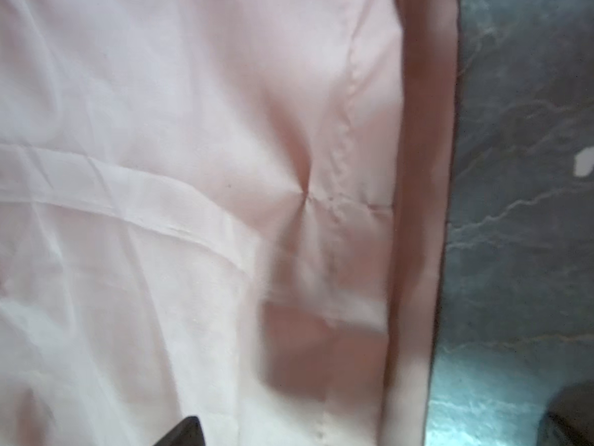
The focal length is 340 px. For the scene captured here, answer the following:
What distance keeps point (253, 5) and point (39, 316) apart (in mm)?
207

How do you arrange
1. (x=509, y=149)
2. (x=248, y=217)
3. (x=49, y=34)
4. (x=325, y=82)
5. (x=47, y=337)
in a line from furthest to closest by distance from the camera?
(x=47, y=337)
(x=49, y=34)
(x=248, y=217)
(x=325, y=82)
(x=509, y=149)

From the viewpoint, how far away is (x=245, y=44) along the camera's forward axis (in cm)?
12.6

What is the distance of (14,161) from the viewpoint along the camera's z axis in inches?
9.03

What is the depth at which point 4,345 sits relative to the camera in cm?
24.7

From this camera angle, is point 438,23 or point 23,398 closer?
point 438,23

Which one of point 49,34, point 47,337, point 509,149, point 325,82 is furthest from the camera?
point 47,337

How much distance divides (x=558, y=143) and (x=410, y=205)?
0.043 metres

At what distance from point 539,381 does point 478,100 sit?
0.077 meters

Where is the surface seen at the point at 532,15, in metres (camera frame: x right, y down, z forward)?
(0.063, -0.052, 0.083)

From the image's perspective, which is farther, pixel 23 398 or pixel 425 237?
pixel 23 398

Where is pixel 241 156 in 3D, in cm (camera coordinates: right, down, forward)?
(-1.9, -2.2, 13.2)

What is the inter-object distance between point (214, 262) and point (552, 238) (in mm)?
122

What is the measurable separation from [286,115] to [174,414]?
0.142m

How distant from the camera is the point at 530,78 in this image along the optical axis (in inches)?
3.29

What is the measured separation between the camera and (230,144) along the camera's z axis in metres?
0.135

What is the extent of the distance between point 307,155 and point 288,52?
0.031 m

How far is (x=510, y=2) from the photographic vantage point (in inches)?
3.42

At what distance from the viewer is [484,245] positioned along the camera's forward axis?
91mm

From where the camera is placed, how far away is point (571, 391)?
7.6 cm

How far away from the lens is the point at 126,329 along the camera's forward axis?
189mm

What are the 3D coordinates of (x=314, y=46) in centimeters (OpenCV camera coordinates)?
(0.6, -5.2, 11.1)

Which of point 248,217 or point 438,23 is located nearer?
point 438,23
